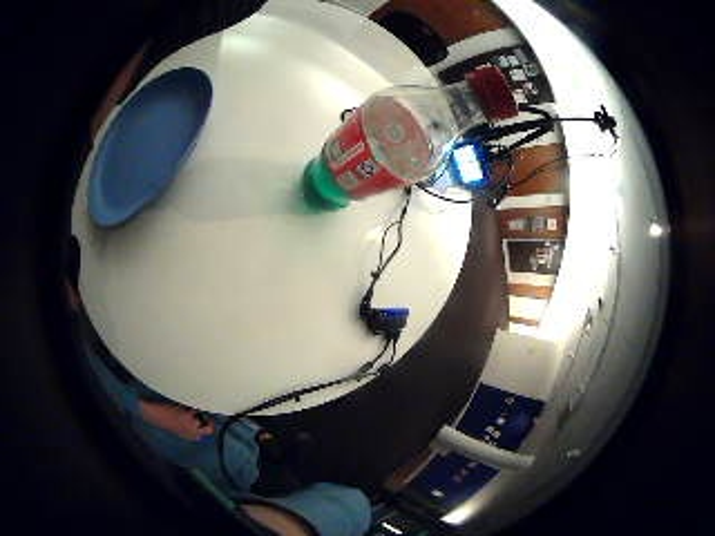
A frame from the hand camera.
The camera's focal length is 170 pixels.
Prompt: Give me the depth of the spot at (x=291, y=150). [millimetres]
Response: About 190 millimetres from the camera.

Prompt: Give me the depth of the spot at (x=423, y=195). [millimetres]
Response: About 358 millimetres from the camera.

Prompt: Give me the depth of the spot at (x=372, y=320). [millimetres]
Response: About 265 millimetres from the camera.

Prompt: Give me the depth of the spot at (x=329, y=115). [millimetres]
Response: About 216 millimetres from the camera.

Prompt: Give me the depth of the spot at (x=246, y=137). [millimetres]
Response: About 153 millimetres from the camera.

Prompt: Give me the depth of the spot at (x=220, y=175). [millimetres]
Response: About 141 millimetres from the camera.

